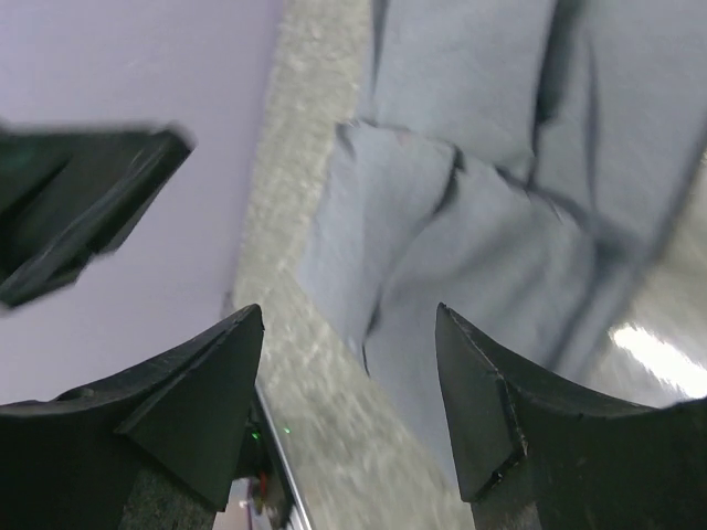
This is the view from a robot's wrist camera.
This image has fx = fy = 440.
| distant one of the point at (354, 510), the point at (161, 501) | the point at (354, 510) |
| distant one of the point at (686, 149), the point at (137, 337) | the point at (137, 337) |
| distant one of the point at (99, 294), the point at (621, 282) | the point at (99, 294) |
